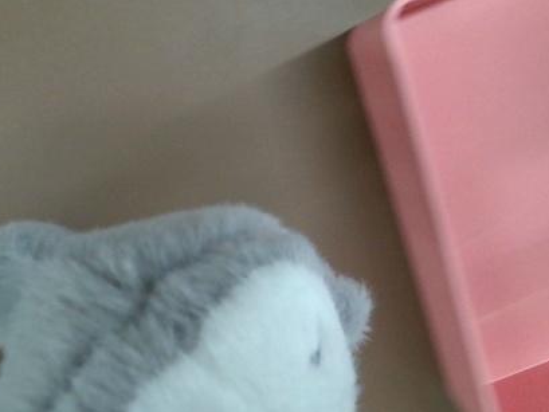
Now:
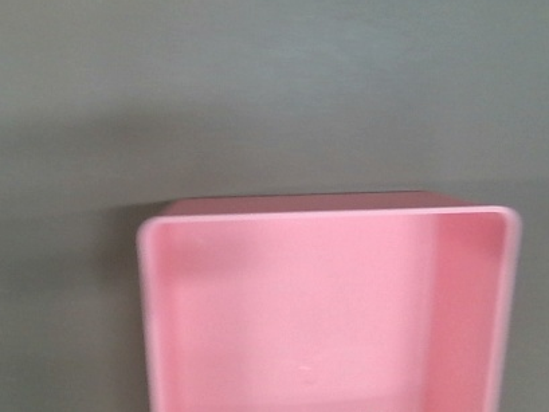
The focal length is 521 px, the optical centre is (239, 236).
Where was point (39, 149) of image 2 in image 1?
[174, 22]
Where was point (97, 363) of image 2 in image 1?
hidden
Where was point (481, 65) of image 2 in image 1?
out of view
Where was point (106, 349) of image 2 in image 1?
[317, 245]
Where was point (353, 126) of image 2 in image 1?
out of view
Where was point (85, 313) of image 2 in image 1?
[281, 210]
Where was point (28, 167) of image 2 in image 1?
[168, 49]
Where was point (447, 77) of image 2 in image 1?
out of view
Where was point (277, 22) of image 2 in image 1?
out of view
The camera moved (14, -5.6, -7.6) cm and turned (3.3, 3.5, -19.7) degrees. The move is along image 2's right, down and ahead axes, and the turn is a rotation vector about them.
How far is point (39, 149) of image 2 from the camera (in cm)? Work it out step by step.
In image 1: (174, 22)
Lens distortion: small
With the camera's turn undone = (174, 22) rotated by (-3.3, -3.5, 19.7) degrees = (214, 40)
Disparity in x = 214 - 39 = 175 px
Pixels from centre = 214 - 239 = -25 px
Depth = (focal length · move right - pixels from centre · move ahead) / disparity = (521 · 14 - (-25) · (-7.6)) / 175 = (7294 - 190) / 175 = 7104 / 175 = 40.6 cm
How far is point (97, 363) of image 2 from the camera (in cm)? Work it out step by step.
In image 1: hidden, so can't triangulate
Estimated depth ≈ 45.4 cm
